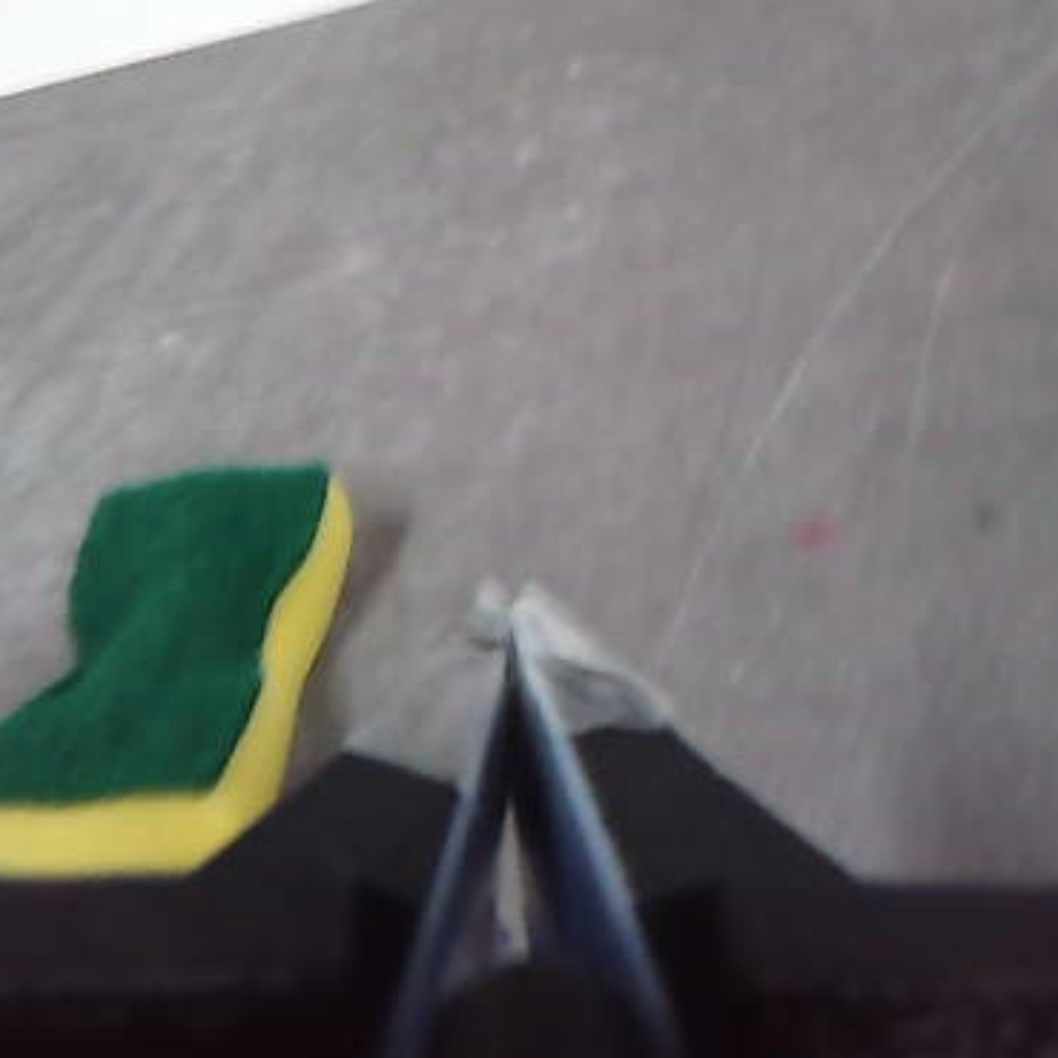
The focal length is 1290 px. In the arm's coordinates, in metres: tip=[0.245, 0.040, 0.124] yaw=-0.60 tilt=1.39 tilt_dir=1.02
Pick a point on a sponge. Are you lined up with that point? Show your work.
Sponge: at (159, 663)
Spot straight below the gripper: below the picture
Offset right in the picture ≈ -0.103 m
Offset up in the picture ≈ 0.110 m
Picture right, in the arm's axes = (cos(yaw), sin(yaw)) = (cos(-0.60), sin(-0.60)) = (0.825, -0.565)
Picture up, in the arm's axes = (-sin(yaw), cos(yaw)) = (0.565, 0.825)
Move = offset right · picture right + offset up · picture up = -0.103 · (0.825, -0.565) + 0.110 · (0.565, 0.825) = (-0.023, 0.149) m
New position = tip + move = (0.245, 0.040) + (-0.023, 0.149) = (0.222, 0.189) m
Distance to move = √((-0.023)² + 0.149²) = 0.151 m
Lined up (within 0.02 m)? 0.151 ≥ 0.02, so no
